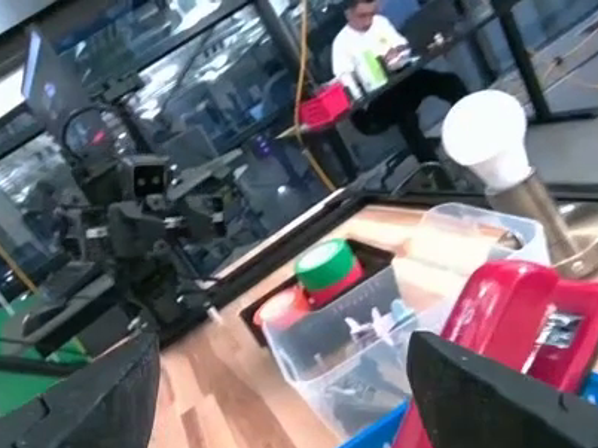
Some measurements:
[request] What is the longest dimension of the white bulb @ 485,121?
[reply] 7.7cm
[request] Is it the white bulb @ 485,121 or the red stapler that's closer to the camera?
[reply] The red stapler
